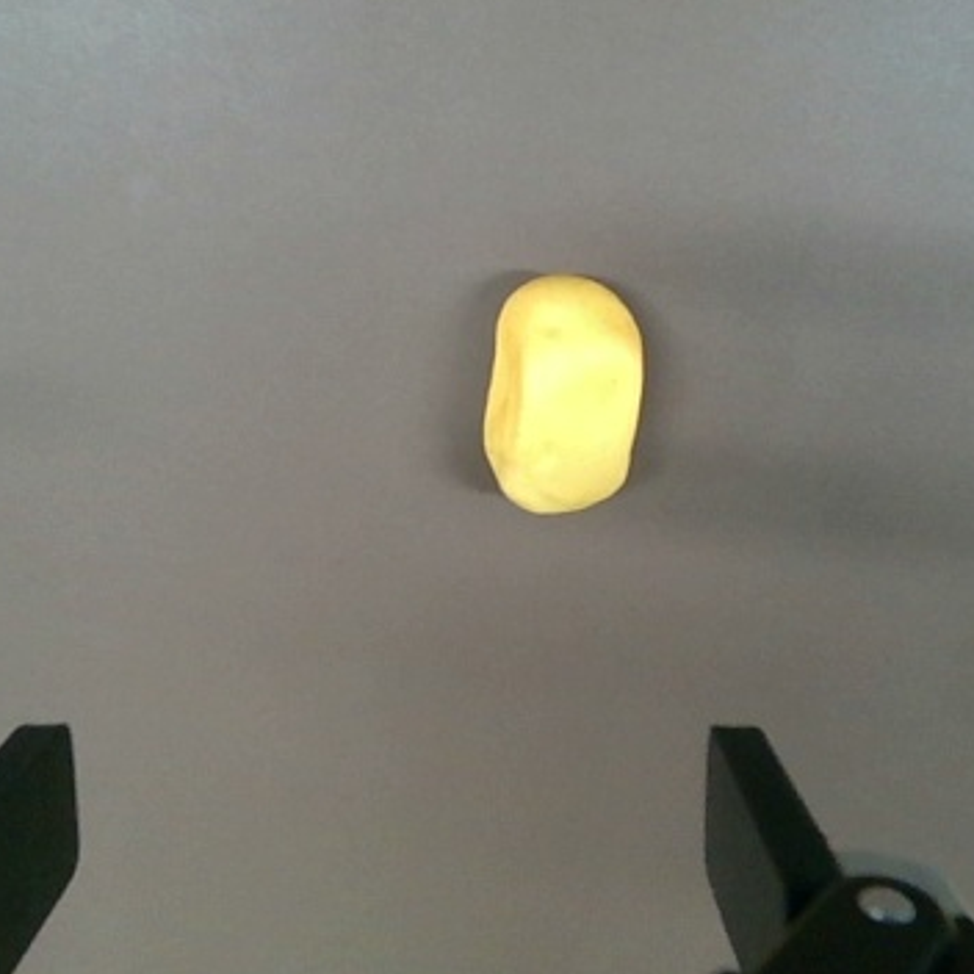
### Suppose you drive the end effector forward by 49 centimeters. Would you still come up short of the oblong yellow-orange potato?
No.

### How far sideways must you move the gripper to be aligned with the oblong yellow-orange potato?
4.9 centimeters right.

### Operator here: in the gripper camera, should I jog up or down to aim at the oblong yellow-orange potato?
Up.

